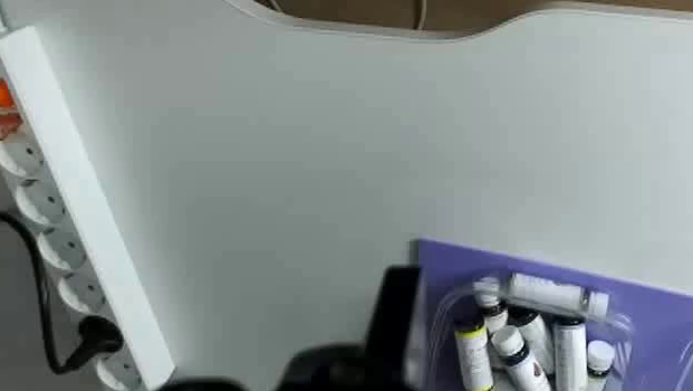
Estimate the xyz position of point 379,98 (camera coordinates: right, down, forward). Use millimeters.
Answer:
(25, -69, 593)

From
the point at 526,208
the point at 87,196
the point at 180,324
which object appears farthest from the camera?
the point at 180,324

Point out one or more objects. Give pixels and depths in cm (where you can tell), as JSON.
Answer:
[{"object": "flat purple sheet", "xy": [656, 340], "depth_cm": 60.9}, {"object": "white power strip", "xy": [93, 216], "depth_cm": 70.9}, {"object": "clear plastic container", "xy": [623, 384]}]

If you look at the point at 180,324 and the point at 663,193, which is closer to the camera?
the point at 663,193

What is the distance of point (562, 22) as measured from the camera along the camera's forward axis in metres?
0.526

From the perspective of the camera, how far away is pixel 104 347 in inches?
29.26

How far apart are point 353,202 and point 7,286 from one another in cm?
35.2

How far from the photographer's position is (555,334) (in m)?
0.608

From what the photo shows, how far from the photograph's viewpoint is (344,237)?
2.164 feet

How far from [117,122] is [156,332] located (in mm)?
202

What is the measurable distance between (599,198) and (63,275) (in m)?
0.447

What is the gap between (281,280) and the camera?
700mm

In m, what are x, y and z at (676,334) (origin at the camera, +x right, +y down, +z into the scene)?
(0.255, 0.108, 0.601)

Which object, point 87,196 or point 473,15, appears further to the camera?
point 473,15

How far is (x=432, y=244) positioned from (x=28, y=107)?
312mm

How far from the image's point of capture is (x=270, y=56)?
23.82 inches

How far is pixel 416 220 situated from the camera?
0.631 metres

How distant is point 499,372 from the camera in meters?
0.642
